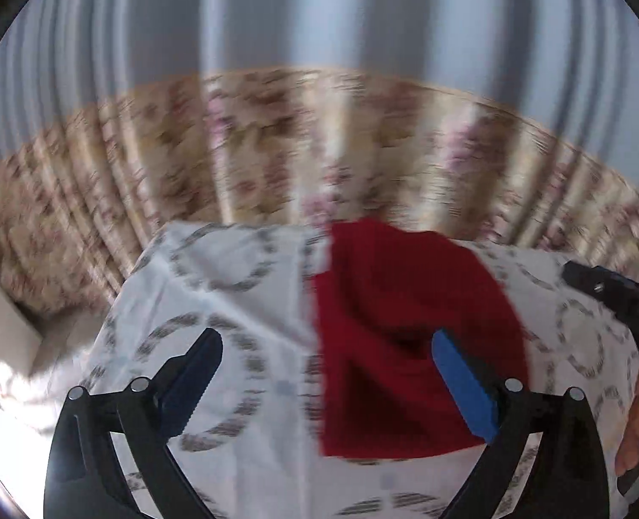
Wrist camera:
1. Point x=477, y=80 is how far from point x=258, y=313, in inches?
Around 19.7 in.
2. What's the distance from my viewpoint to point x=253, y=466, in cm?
Around 17.9 cm.
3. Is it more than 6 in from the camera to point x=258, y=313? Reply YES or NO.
YES.
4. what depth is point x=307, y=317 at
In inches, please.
Around 12.1 in.
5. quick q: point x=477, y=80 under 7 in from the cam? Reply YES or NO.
NO.
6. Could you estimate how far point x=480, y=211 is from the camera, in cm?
Around 56.8 cm.
